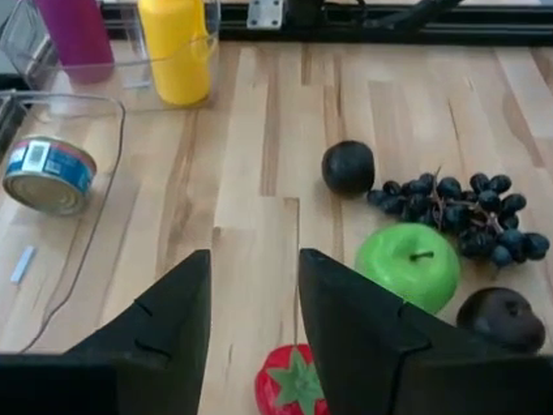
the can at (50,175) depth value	15.4in
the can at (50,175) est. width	3.2in
